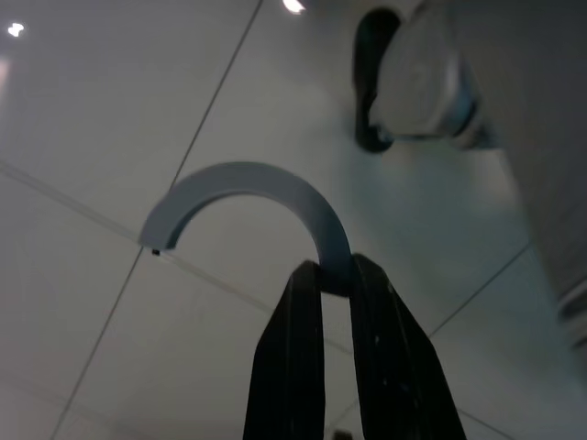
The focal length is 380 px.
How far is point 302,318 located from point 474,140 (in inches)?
7.30

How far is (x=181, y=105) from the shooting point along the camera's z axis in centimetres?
54.1

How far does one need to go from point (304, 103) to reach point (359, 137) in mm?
95

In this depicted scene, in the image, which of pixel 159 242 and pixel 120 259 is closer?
pixel 159 242

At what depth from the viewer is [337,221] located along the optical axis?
103mm

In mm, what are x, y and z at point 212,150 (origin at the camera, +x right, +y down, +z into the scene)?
(-130, -106, 566)

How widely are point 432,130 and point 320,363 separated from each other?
0.611ft

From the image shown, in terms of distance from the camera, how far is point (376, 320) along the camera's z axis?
0.256ft

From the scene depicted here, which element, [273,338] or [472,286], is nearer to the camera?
[273,338]

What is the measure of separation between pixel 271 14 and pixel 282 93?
102mm

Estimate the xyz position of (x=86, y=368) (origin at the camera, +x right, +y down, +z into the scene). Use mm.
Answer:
(-436, 306, 762)

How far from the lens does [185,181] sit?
9.9 cm

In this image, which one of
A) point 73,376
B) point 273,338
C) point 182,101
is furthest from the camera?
point 73,376

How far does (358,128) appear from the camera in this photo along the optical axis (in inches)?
21.38

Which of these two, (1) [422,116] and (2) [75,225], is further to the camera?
(2) [75,225]

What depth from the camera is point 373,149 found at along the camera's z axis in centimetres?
55.8

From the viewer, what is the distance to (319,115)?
0.55m

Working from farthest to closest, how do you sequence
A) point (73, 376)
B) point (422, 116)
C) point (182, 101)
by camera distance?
1. point (73, 376)
2. point (182, 101)
3. point (422, 116)

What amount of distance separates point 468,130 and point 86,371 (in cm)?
85.0

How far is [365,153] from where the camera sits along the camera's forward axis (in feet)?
1.85

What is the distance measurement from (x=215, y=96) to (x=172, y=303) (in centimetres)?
37.8

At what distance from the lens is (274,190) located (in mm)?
101

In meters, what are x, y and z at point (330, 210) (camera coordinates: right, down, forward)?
(0.009, -0.003, 0.103)
